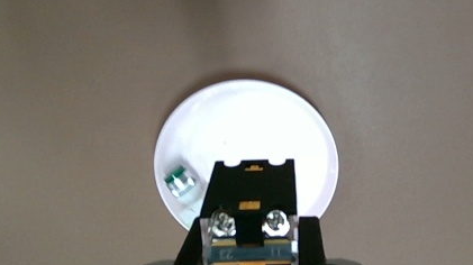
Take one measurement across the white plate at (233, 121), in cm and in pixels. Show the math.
Actual size ≈ 18.0 cm
Edge pixels: (154, 159), (334, 142)
Size in pixels = √((334 − 154)² + (159 − 142)²) = 181 px
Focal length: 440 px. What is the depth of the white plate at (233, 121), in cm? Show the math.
Distance from the camera = focal length × actual size / size in pixels = 440 × 18.0 / 181 = 43.8 cm
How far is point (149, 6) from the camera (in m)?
0.414
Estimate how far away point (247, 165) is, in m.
0.158
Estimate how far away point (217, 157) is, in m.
0.446
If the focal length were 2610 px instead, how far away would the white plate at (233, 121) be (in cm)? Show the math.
Distance from the camera = focal length × actual size / size in pixels = 2610 × 18.0 / 181 = 259.6 cm
